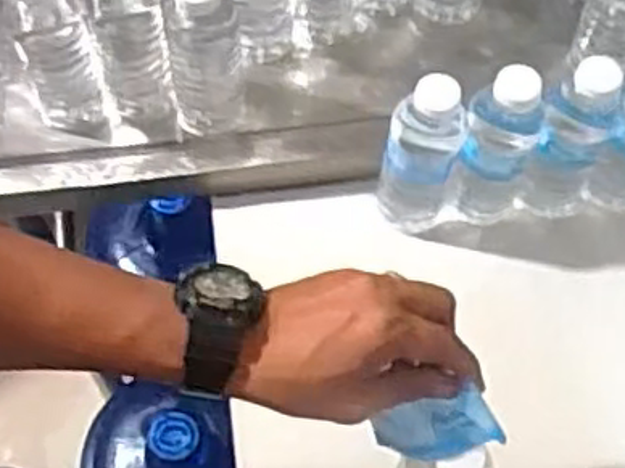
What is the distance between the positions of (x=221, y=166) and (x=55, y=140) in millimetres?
144

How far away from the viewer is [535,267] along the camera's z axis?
851 mm

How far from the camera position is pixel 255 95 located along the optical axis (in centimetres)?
87.2

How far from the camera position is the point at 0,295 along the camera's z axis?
530 millimetres

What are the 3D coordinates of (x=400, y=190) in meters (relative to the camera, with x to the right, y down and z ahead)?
(0.070, -0.035, 0.821)

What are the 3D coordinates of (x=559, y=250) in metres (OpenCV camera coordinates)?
(0.206, 0.013, 0.856)

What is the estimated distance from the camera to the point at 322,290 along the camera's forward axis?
571mm

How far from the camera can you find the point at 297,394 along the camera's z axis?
0.566 m

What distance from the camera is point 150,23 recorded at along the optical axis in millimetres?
788

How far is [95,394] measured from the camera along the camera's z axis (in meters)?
1.349

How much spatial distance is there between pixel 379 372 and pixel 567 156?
0.988ft

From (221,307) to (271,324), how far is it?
0.095ft

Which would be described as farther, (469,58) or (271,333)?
(469,58)

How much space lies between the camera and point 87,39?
2.644ft

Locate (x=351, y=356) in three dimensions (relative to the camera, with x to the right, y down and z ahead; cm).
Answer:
(2.1, 6.7, 55.7)

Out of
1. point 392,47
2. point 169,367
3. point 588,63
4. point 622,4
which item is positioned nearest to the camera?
point 169,367

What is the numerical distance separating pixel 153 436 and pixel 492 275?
19.76 inches

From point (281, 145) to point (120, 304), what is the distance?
0.325 m

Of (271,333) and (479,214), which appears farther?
(479,214)

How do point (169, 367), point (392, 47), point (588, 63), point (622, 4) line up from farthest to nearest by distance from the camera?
point (392, 47) > point (622, 4) > point (588, 63) > point (169, 367)

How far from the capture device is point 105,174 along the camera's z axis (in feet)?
2.709

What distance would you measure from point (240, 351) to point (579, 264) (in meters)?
0.395

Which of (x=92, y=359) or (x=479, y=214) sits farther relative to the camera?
(x=479, y=214)
